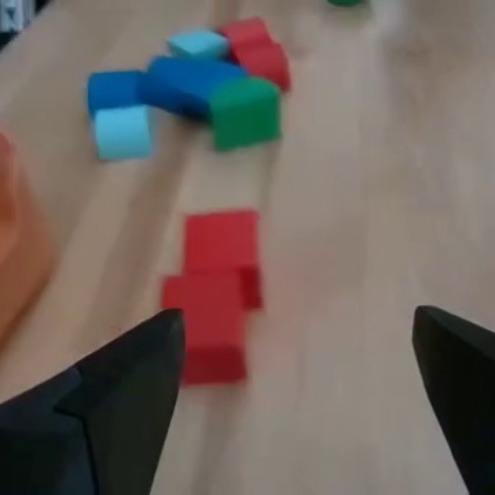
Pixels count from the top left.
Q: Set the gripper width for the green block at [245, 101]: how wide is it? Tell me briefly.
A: Side to side, the width of the green block at [245, 101] is about 0.037 m.
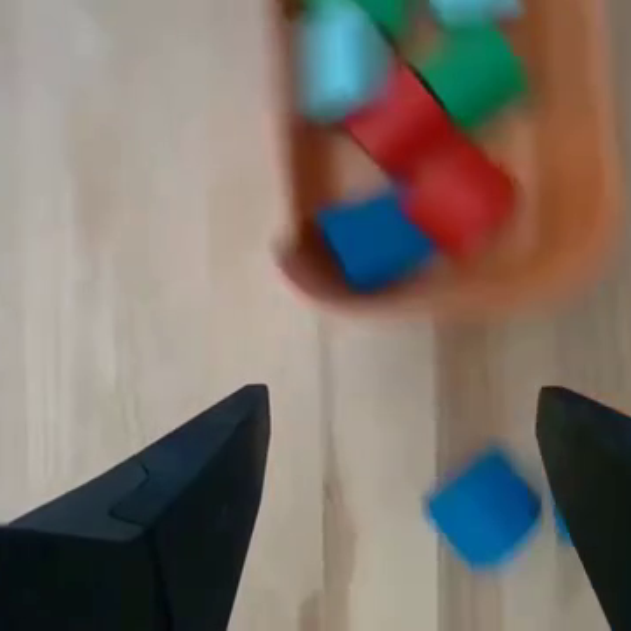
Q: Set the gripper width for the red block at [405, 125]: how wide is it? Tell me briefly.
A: Side to side, the width of the red block at [405, 125] is about 0.031 m.
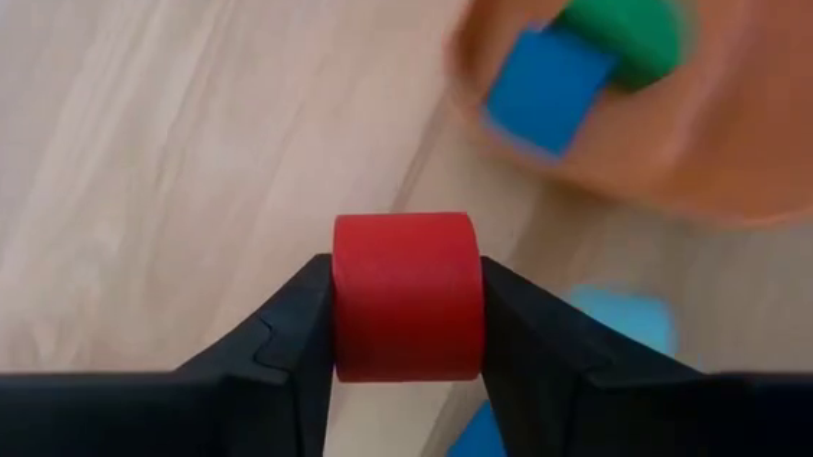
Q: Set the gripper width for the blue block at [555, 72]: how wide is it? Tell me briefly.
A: Side to side, the width of the blue block at [555, 72] is about 0.031 m.
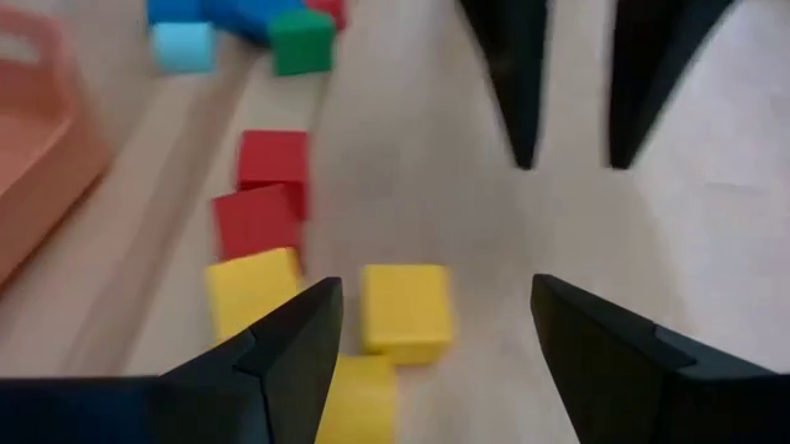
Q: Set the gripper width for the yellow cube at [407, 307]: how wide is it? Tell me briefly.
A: Side to side, the width of the yellow cube at [407, 307] is about 0.031 m.
